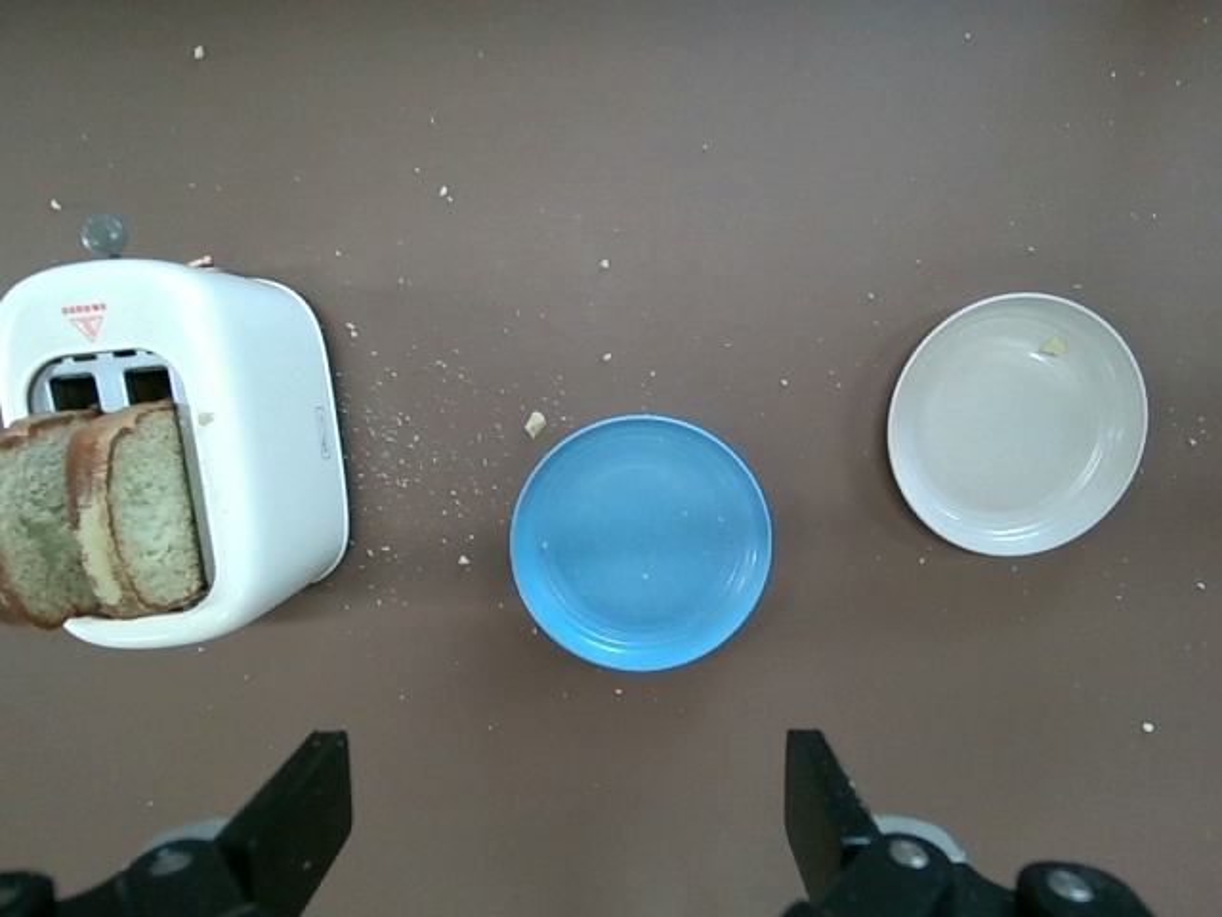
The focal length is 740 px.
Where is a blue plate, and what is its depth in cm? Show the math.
Position in the image: (642, 543)
Edges: (510, 543), (772, 543)
Span in pixels = 772 − 510 = 262 px
Physical span ≈ 19.9 cm
Distance from the camera = focal length × physical span / span in pixels = 740 × 19.9 / 262 = 56.2 cm
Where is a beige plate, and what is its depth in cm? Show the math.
Position in the image: (1018, 426)
Edges: (921, 520), (1112, 328)
Span in pixels = √((1112 − 921)² + (520 − 328)²) = 271 px
Physical span ≈ 19.9 cm
Distance from the camera = focal length × physical span / span in pixels = 740 × 19.9 / 271 = 54.3 cm
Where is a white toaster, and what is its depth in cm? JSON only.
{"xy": [260, 440], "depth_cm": 43.7}
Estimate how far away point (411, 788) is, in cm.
60.9
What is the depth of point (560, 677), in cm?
59.7
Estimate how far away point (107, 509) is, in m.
0.363
